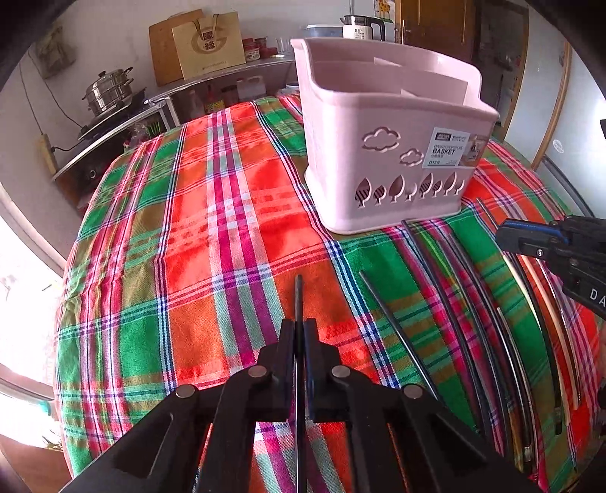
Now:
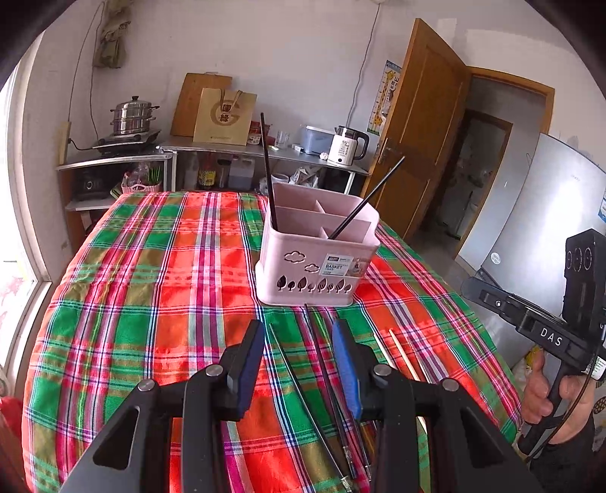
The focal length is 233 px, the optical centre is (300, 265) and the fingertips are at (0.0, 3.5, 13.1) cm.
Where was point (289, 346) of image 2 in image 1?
[401, 306]
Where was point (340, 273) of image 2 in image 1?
[452, 161]
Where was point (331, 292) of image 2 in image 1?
[438, 195]
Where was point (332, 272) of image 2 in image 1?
[441, 160]
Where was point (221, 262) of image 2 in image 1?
[250, 187]
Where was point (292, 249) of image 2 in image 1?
[376, 124]
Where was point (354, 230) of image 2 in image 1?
[448, 94]
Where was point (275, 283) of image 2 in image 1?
[352, 194]
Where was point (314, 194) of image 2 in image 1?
[366, 45]
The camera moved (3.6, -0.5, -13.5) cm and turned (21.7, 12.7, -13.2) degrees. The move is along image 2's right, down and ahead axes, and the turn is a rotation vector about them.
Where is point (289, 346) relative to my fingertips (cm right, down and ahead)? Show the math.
In image 1: (401, 306)
Lens distortion: small
With the camera's turn undone = (401, 306) rotated by (-21.7, -12.7, 13.2) degrees = (332, 421)
Disparity in y = 421 - 346 = 75 px
Pixels from centre = 421 - 265 = 156 px
Depth = (focal length · move down - pixels from centre · move ahead) / disparity = (233 · (-0.5) - 156 · (-13.5)) / 75 = (-116.5 - (-2106)) / 75 = 1989.5 / 75 = 26.5 cm
Right of the camera ≈ -1.3 cm
Down from the camera ≈ 9.6 cm
Offset = (right, down, depth) - fingertips = (-1.3, 9.6, 26.5) - (0.0, 3.5, 13.1) = (-1.3, 6.1, 13.4) cm
Is that point where the fingertips would close? no
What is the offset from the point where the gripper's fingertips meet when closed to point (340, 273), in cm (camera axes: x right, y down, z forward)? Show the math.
In image 1: (452, 161)
Lens distortion: too large to triangulate
Depth ≈ 30.9 cm
Right of the camera = (x - centre x) · depth / focal length = (340 - 300) · 30.9 / 233 = 5.3 cm
Down from the camera = (y - centre y) · depth / focal length = (273 - 265) · 30.9 / 233 = 1.1 cm
Offset = (right, down, depth) - fingertips = (5.3, 1.1, 30.9) - (0.0, 3.5, 13.1) = (5.3, -2.4, 17.8) cm
Is that point where the fingertips would close? no
